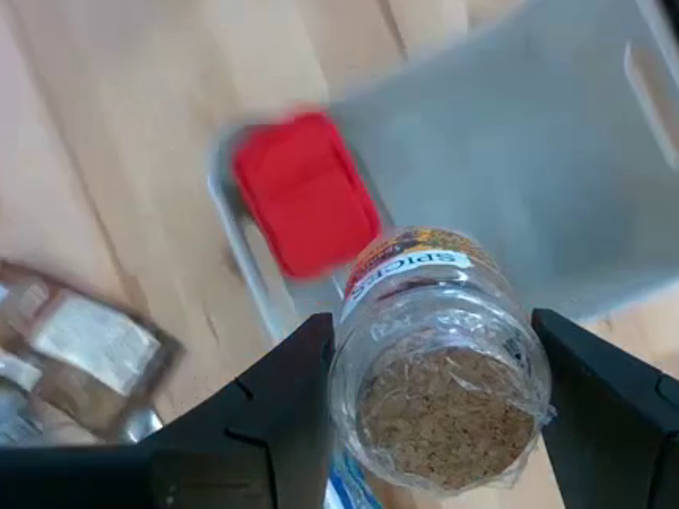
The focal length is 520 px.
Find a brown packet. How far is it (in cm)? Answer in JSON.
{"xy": [77, 352], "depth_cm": 30.6}
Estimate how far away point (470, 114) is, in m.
0.29
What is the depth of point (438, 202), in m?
0.29
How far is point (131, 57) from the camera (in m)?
0.31
